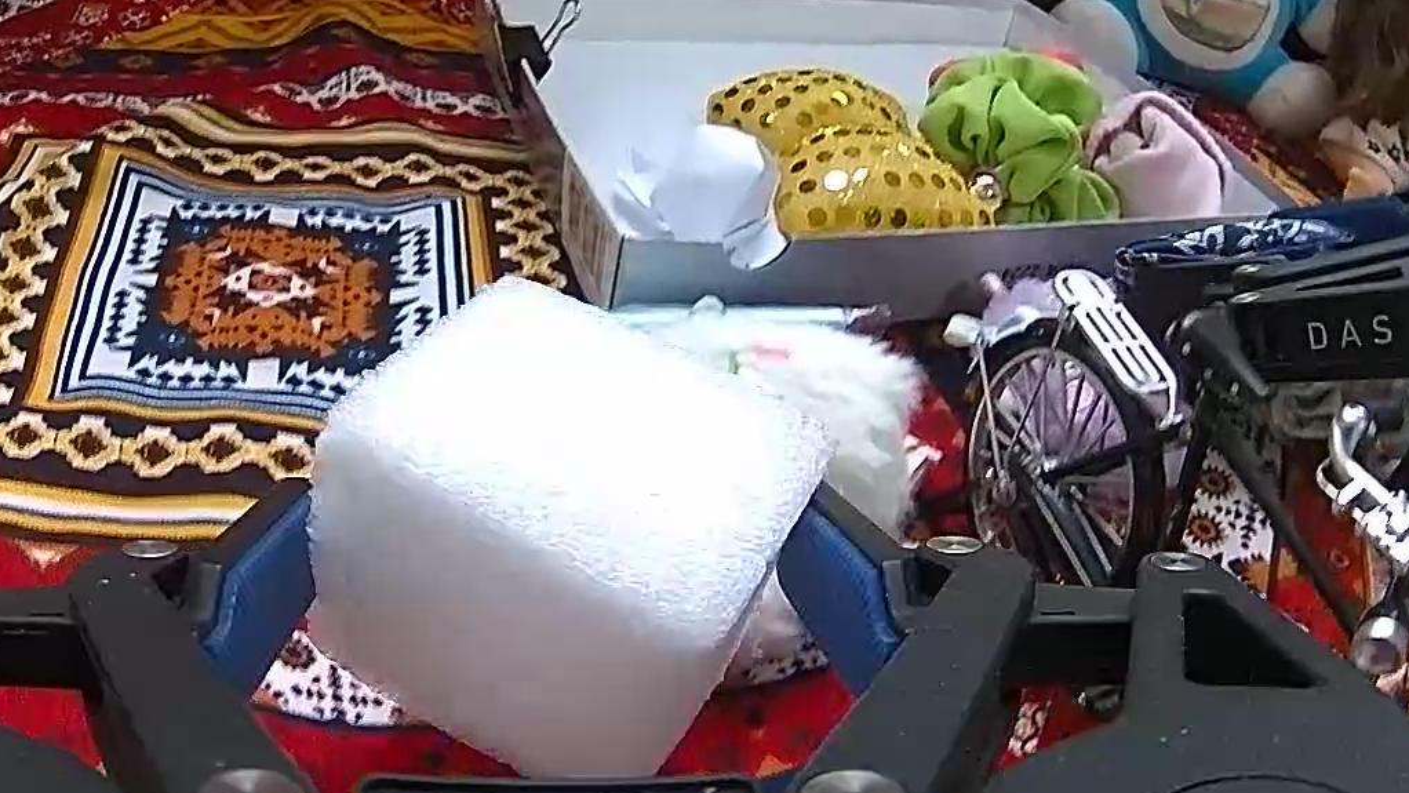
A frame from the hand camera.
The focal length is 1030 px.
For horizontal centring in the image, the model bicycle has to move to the left.
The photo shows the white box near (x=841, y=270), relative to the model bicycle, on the left.
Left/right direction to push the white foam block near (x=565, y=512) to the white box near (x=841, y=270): right.
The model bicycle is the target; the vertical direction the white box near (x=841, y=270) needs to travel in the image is down.
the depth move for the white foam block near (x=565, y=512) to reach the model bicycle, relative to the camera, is farther
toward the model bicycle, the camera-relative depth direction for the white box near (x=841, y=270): closer
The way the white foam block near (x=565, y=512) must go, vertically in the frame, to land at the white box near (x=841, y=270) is up.
